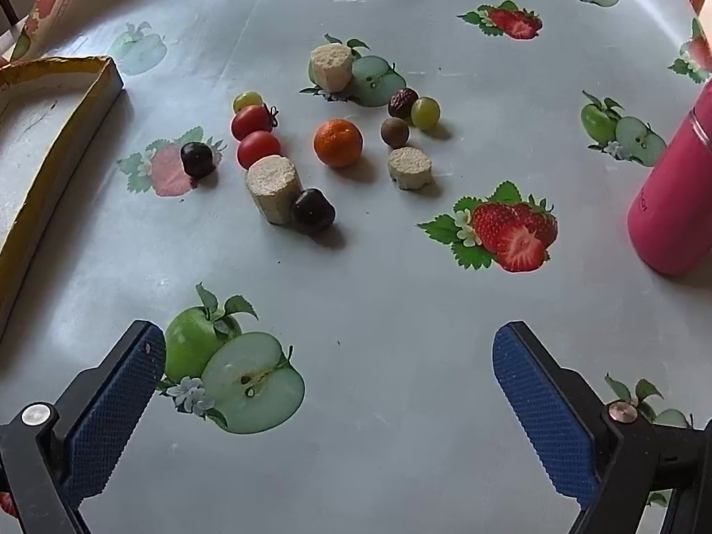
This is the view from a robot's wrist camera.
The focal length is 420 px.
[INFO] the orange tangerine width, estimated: 0.036 meters
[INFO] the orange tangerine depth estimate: 0.293 meters
